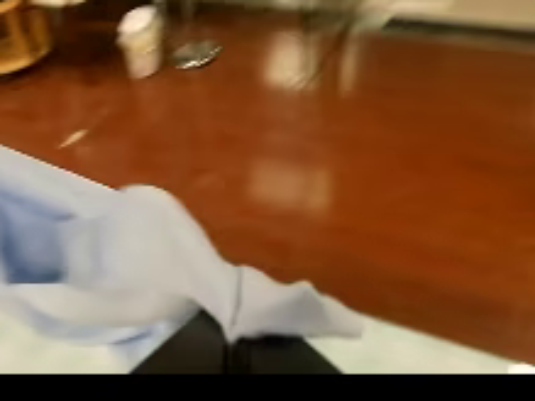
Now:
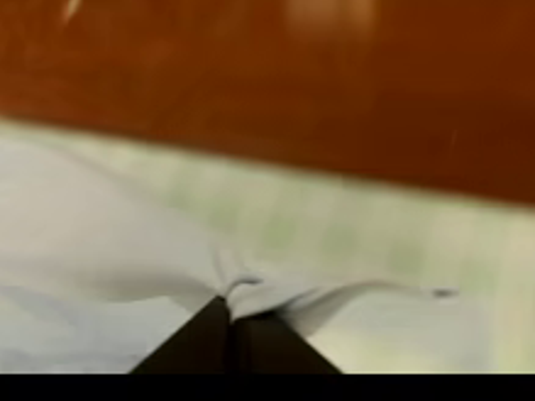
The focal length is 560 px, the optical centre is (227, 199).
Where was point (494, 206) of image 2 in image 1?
[447, 340]
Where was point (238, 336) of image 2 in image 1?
on the gripper
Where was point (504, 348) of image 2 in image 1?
out of view
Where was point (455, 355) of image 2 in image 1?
out of view
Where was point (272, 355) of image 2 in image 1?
on the gripper
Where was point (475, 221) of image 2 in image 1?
[432, 349]
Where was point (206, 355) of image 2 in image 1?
on the gripper
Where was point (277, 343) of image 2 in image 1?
on the gripper
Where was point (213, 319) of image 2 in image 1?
on the gripper
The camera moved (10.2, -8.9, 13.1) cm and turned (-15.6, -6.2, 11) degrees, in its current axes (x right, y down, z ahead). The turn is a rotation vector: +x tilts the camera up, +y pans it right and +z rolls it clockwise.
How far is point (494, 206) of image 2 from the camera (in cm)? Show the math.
Match in image 1: (447, 340)
Lens distortion: small
With the camera's turn undone = (447, 340) rotated by (15.6, 6.2, -11) degrees = (524, 137)
Shift in y = 137 - 206 = -69 px
Pixels from centre = 137 - 199 = -62 px
Depth = (focal length * move down - pixels from centre * move ahead) / shift = (560 * (-8.9) - (-62) * 13.1) / (-69) = (-4984 - (-812.2)) / (-69) = -4171.8 / (-69) = 60.5 cm
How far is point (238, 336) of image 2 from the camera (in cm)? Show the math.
Match in image 1: it moves with the camera, so can't triangulate
Depth by eye ~ 17.3 cm
